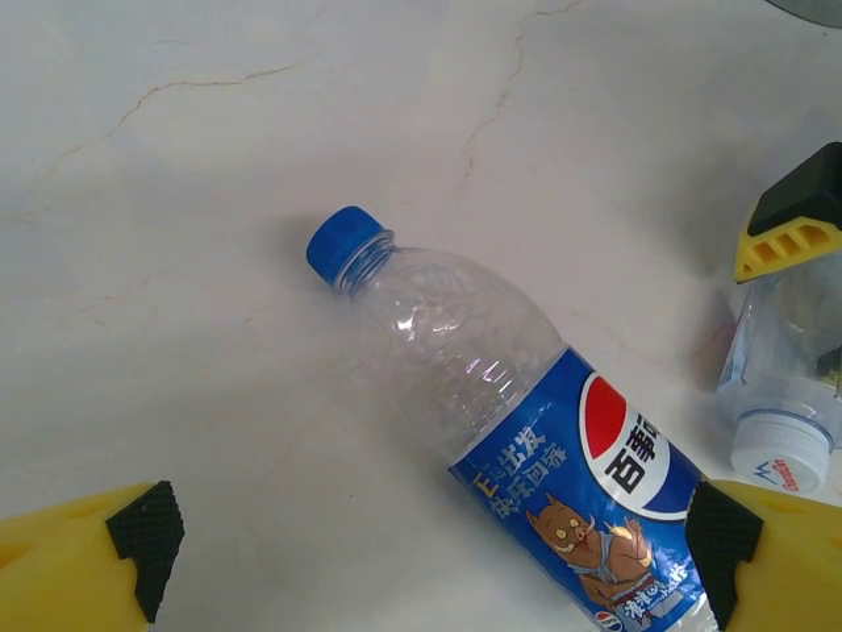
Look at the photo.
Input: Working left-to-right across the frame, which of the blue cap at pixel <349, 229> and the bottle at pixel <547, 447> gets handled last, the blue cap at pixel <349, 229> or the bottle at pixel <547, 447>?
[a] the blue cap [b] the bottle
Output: b
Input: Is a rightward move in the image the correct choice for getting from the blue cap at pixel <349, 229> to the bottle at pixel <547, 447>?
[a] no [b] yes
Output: b
